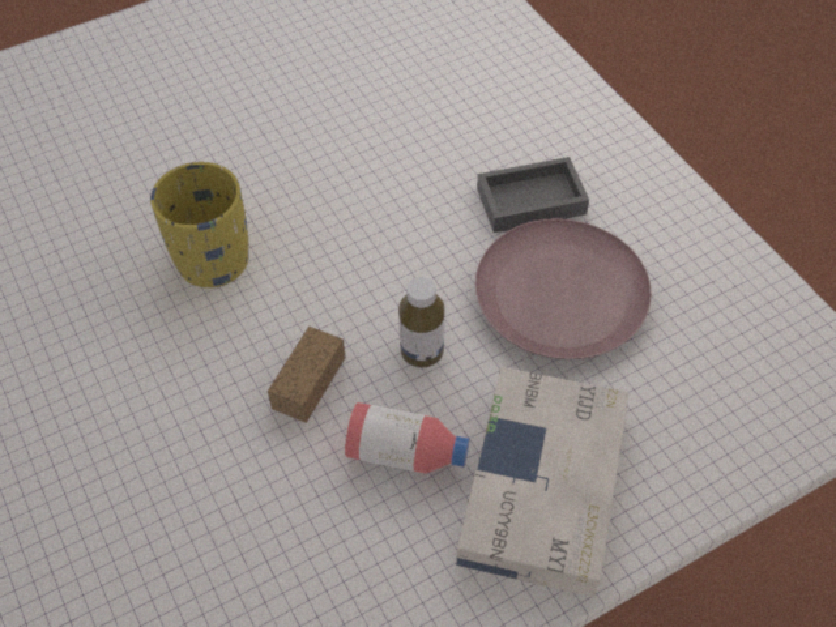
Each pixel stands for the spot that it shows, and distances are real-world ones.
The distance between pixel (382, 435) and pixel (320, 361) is 4.8 inches.
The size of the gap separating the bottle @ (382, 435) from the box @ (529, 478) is 0.5 inches.
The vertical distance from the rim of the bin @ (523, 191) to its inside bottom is 0.8 inches.
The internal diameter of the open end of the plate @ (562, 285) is 7.8 inches.
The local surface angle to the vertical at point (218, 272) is 6°.
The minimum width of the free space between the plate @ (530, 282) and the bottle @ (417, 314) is 2.1 inches.
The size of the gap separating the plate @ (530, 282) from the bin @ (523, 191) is 0.5 inches.
